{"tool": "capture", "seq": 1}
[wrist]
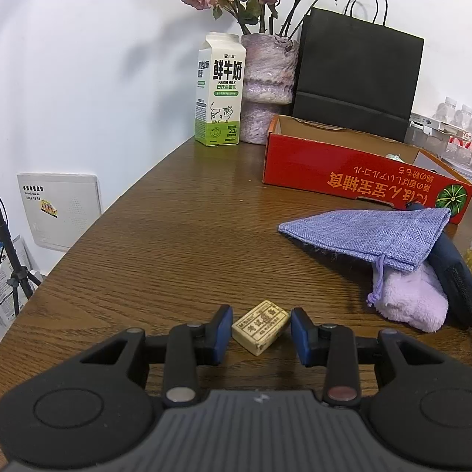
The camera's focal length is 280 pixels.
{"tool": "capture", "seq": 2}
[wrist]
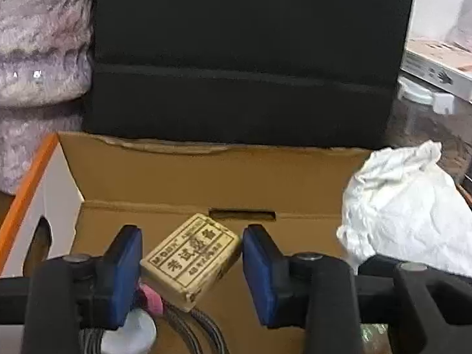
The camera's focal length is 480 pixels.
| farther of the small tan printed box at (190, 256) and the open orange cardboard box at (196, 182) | The open orange cardboard box. |
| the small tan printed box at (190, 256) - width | 2.2 cm. |
